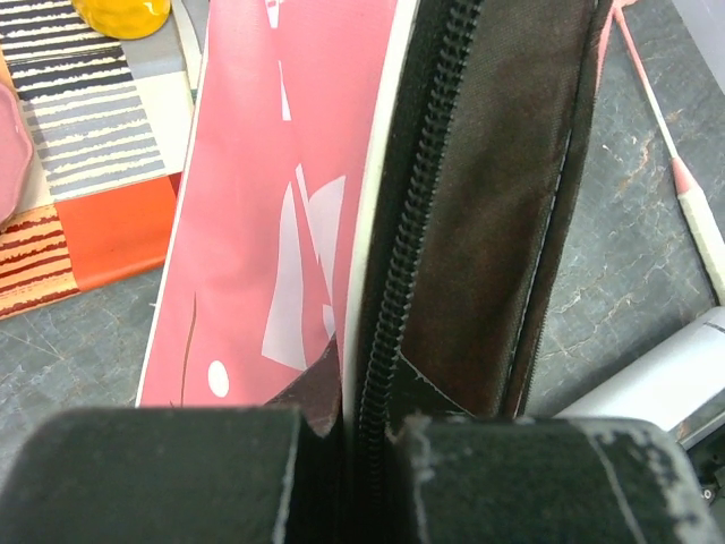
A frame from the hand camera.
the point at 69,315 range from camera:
13.9in
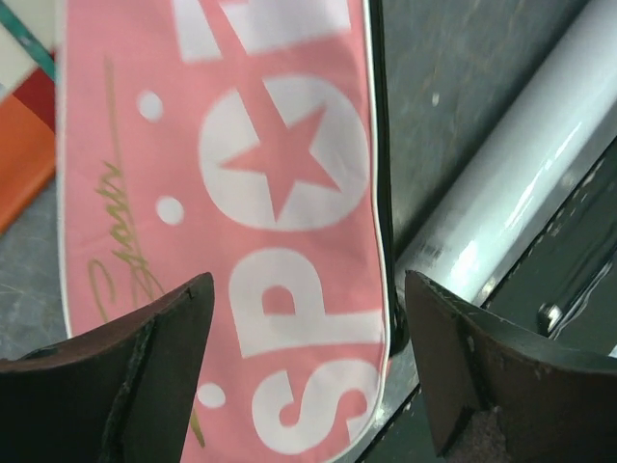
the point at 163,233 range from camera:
11.4in
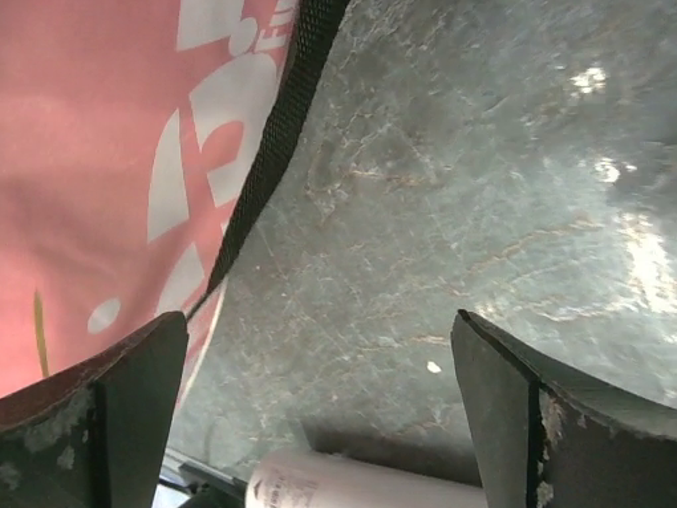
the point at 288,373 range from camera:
14.5in
